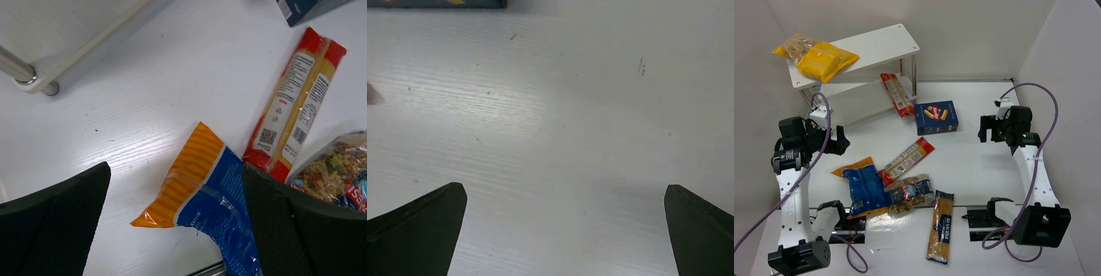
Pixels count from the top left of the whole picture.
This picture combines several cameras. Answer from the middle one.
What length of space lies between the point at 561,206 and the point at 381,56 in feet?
0.712

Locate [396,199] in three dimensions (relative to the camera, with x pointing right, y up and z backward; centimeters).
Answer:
(-14.5, -5.8, -33.9)

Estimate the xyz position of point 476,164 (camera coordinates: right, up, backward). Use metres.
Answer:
(-0.067, -0.024, -0.326)

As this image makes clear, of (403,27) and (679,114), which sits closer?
(679,114)

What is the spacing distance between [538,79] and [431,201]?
21.0cm

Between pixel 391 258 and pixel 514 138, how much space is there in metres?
0.227

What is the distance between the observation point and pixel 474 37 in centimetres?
32.5

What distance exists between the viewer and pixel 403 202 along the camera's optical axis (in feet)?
1.108

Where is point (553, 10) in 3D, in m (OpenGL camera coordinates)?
(0.003, 0.113, -0.313)

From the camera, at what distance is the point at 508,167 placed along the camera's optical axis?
1.055 ft

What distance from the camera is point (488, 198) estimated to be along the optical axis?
12.80 inches

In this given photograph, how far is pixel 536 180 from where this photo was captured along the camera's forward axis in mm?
318

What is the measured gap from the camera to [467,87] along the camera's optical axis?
326 millimetres

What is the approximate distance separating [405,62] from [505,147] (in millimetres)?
123

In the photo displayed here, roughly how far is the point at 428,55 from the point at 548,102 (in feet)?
0.393

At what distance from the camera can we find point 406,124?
33.6 centimetres

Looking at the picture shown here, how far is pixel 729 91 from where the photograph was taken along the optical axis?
0.290 m

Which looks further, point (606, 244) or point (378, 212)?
point (378, 212)

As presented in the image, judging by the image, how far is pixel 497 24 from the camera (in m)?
0.321

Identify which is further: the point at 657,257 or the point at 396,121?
the point at 396,121

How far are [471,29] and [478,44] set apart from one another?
0.60 inches
